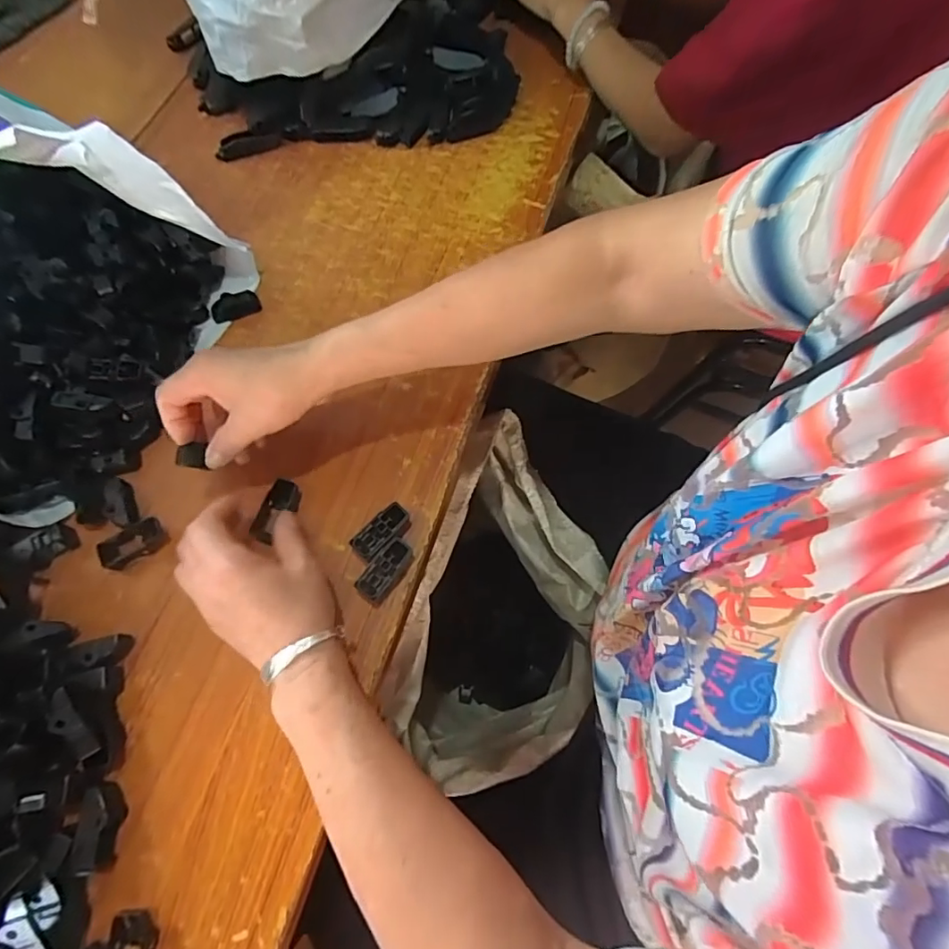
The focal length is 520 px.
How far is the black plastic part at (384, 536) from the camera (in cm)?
42.1
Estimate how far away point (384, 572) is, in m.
0.398
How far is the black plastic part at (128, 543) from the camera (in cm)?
42.2
